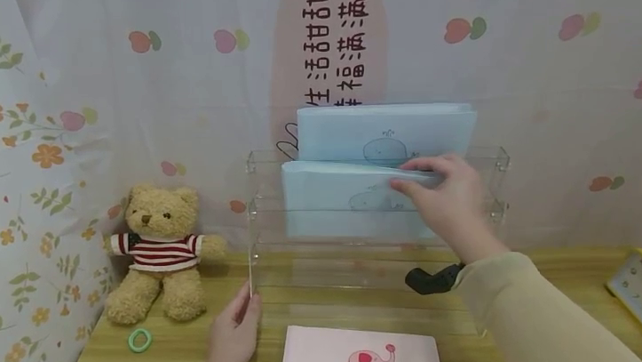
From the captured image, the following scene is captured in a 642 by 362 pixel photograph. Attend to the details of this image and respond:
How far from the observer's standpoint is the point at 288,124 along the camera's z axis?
2.131ft

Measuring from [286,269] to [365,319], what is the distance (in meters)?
0.180

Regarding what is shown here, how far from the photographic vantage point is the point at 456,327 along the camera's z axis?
0.666 metres

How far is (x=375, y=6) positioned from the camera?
551 mm

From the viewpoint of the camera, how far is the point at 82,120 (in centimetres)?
55.3

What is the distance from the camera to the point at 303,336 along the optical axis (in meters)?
0.626

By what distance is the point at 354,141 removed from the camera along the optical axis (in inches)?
23.17

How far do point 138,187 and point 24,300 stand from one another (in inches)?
10.95

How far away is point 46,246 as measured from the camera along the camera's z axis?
566 millimetres

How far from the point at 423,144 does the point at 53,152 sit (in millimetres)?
514

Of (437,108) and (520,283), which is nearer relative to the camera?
(520,283)

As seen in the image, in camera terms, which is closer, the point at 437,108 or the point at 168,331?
the point at 437,108

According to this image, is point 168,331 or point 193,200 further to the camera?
point 193,200

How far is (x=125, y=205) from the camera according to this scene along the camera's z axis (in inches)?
27.87

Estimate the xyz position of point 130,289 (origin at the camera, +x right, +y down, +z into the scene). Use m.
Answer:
(-0.328, 0.206, 0.671)

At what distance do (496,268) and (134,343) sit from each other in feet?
1.782

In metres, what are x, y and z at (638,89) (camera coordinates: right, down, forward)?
(0.436, -0.136, 0.652)

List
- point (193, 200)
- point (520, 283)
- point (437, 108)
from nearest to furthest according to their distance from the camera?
point (520, 283)
point (437, 108)
point (193, 200)

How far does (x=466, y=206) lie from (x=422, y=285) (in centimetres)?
11.1

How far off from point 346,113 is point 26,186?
1.488 feet

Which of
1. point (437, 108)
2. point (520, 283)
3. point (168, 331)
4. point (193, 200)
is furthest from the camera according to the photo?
point (193, 200)

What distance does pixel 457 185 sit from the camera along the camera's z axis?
0.509 meters

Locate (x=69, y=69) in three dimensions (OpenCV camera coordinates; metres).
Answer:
(-0.320, -0.157, 0.514)
